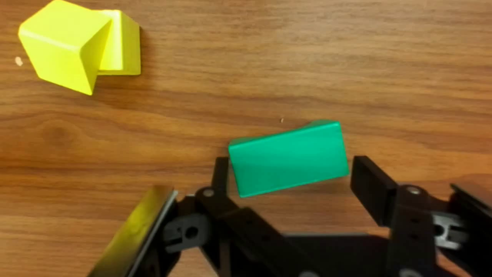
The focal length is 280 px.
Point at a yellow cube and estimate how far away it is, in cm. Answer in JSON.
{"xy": [128, 46], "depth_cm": 16.2}
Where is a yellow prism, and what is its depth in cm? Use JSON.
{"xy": [63, 46], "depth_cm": 13.2}
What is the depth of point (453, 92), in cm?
17.9
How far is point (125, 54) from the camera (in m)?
0.16
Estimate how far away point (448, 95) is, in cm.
17.9
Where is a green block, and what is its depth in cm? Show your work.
Pixel: (290, 162)
Endpoints: (282, 131), (294, 186)
Size in the image = sqrt((294 - 282)^2 + (186 - 131)^2) = 56 px
True size: about 3.1 cm
Depth = focal length * true size / size in the image = 280 * 3.1 / 56 = 15.5 cm
